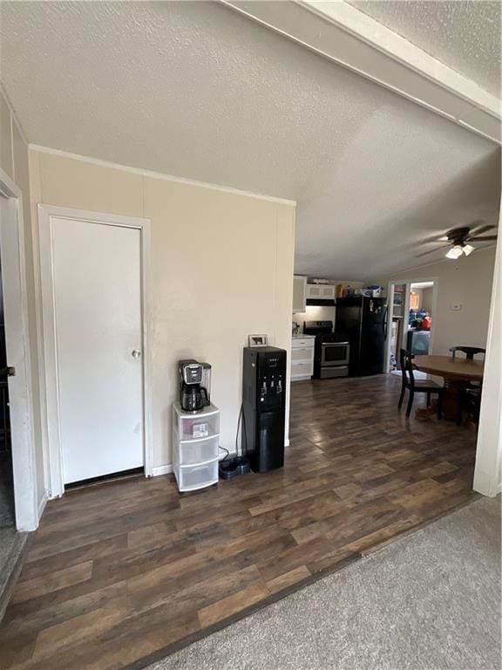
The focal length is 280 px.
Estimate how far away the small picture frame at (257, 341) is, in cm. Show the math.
Endpoints: (247, 340), (267, 340)
Physical span ≈ 19.1 cm
Span in pixels = 267 - 247 = 20 px
Distance from the camera = focal length · physical span / span in pixels = 280 · 19.1 / 20 = 267.4 cm
